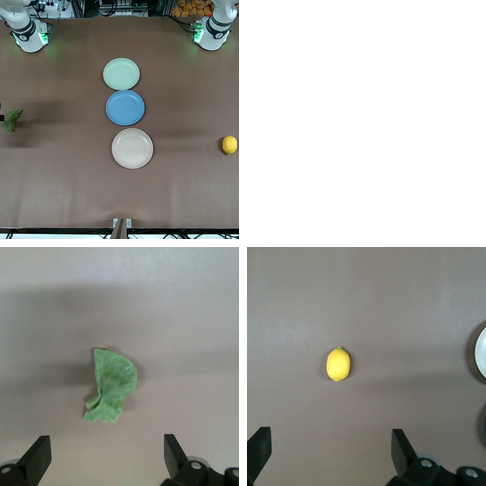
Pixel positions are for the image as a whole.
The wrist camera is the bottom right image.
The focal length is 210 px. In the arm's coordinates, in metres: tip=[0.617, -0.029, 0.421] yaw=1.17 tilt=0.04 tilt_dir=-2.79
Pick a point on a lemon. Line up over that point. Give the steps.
Lemon: pixel (338, 364)
Where the gripper would land: (345, 376)
Error right in the picture ≈ -0.016 m
Error up in the picture ≈ 0.035 m
Picture right, in the arm's axes = (cos(yaw), sin(yaw)) = (cos(1.17), sin(1.17)) = (0.390, 0.921)
Picture up, in the arm's axes = (-sin(yaw), cos(yaw)) = (-0.921, 0.390)
Move = error right · picture right + error up · picture up = -0.016 · (0.390, 0.921) + 0.035 · (-0.921, 0.390) = (-0.038, -0.001) m
New position = tip + move = (0.617, -0.029) + (-0.038, -0.001) = (0.579, -0.030) m
Length of the move = √((-0.038)² + (-0.001)²) = 0.038 m
Lined up to begin with (within 0.02 m)? 0.038 ≥ 0.02, so no
